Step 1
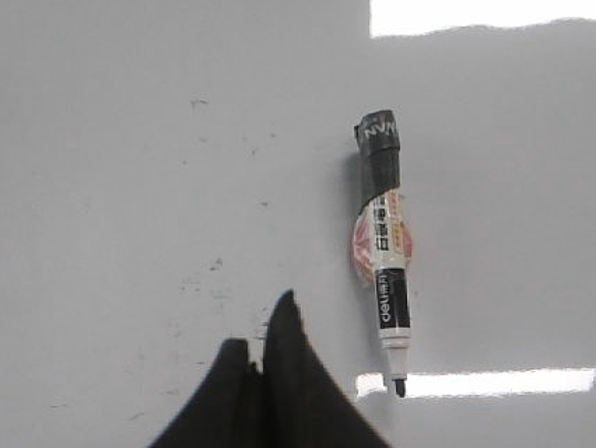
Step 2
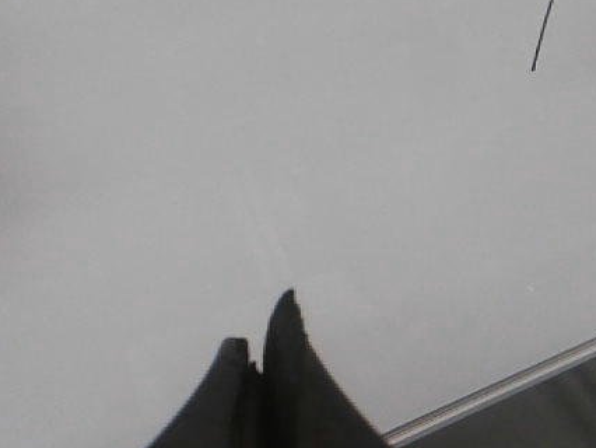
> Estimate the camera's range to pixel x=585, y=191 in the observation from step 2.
44.6 cm
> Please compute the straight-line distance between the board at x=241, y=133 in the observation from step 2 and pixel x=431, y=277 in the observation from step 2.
15.1 cm
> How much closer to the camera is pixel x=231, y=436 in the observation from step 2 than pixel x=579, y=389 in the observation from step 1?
25.2 cm
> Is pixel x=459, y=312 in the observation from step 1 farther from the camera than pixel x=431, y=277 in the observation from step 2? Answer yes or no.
No
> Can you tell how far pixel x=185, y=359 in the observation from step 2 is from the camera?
39.3 cm
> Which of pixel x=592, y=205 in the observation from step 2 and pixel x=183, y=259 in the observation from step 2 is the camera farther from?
Pixel x=592, y=205 in the observation from step 2
